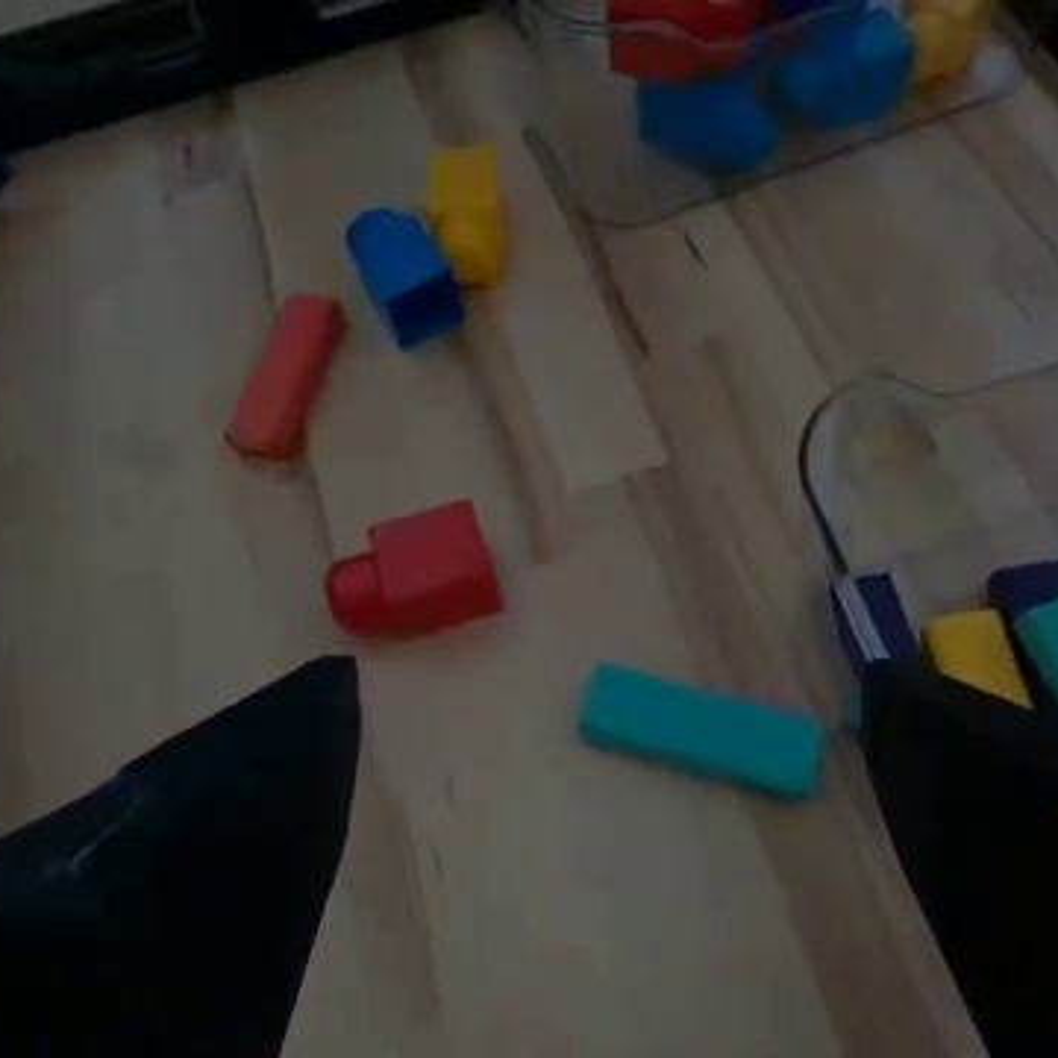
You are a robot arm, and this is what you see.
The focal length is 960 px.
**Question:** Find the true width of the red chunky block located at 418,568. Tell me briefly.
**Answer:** 2.3 in

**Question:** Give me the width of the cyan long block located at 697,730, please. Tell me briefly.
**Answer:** Just about 1.1 in.

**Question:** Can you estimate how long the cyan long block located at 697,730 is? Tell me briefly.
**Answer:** About 3.1 in, I think.

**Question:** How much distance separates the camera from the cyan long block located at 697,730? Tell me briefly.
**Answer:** Depth: 12.1 in.

